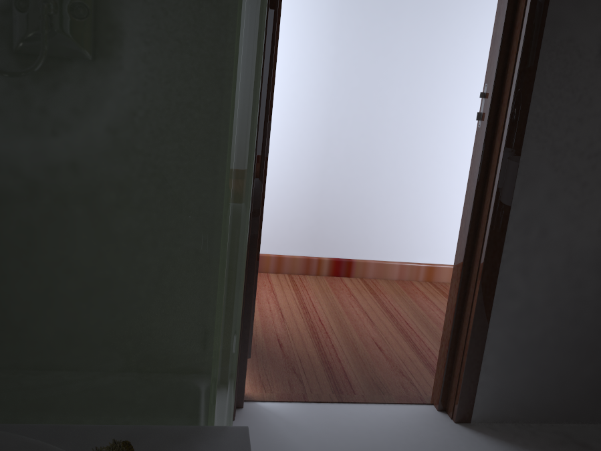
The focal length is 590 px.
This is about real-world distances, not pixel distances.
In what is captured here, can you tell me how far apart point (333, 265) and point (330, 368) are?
121 cm

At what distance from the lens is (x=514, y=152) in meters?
1.82

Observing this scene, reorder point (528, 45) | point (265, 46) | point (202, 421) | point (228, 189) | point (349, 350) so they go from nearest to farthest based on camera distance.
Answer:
point (228, 189) < point (202, 421) < point (265, 46) < point (528, 45) < point (349, 350)

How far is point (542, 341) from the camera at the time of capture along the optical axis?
6.53 feet

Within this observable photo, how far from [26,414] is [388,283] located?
8.75 feet

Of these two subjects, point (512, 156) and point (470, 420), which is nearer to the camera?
point (512, 156)

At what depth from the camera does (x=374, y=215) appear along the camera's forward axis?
3471mm

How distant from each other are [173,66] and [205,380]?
1.74 ft

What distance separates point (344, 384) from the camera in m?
2.20

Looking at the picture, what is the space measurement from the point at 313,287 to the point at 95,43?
8.17 feet

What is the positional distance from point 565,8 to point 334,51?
5.33ft

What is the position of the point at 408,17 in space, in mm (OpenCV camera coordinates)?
(585, -1131, 3239)

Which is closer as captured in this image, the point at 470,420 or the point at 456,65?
the point at 470,420

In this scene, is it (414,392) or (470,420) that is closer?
(470,420)

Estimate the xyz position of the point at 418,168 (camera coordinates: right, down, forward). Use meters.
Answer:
(0.68, -0.33, 3.44)

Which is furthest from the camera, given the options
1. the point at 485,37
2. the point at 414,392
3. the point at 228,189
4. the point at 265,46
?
the point at 485,37

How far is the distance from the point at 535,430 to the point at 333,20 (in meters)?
2.23

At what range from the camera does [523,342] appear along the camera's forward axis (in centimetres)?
198

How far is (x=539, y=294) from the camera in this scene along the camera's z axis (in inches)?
76.6

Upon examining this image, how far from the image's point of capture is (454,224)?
11.7ft

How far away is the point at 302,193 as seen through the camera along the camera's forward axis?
3.38 metres

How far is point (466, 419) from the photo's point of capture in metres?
2.02

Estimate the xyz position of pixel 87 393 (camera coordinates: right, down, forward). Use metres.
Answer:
(-0.37, 0.29, 1.01)
